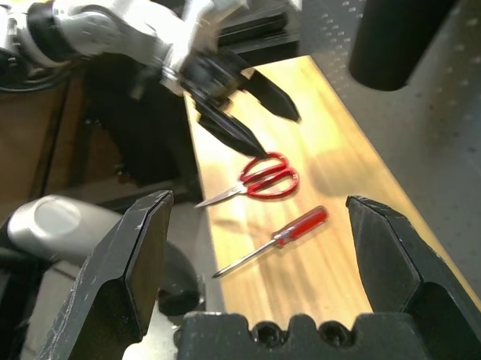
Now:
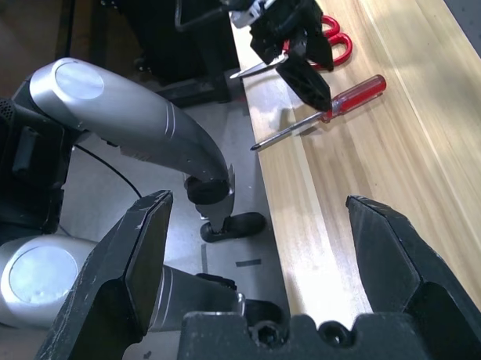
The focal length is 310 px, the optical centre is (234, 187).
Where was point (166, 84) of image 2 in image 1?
[143, 186]
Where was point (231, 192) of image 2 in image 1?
[202, 300]
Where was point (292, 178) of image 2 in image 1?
[251, 303]
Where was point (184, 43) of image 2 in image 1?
[161, 152]
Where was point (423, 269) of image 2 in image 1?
on the gripper
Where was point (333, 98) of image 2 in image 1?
[284, 226]
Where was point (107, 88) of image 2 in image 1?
[82, 221]
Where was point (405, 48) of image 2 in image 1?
[342, 180]
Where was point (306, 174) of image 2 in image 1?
[264, 299]
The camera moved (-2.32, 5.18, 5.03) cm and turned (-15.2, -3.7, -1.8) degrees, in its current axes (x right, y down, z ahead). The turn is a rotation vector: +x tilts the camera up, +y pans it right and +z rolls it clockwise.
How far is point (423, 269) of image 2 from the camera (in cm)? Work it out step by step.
Same point in image 1: it moves with the camera, so can't triangulate
Estimated depth ≈ 7.9 cm
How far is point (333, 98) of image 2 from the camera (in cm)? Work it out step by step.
Same point in image 1: (284, 226)
Lens distortion: small
Without the rotation = (284, 226) rotated by (15.2, 3.7, 1.8) degrees = (305, 145)
Shift in y = 145 - 98 = 47 px
Pixels from centre = 145 - 187 = -42 px
Depth = (focal length * move down - pixels from centre * move ahead) / shift = (310 * 5.18 - (-42) * 5.03) / 47 = (1605.8 - (-211.26)) / 47 = 1817.06 / 47 = 38.7 cm
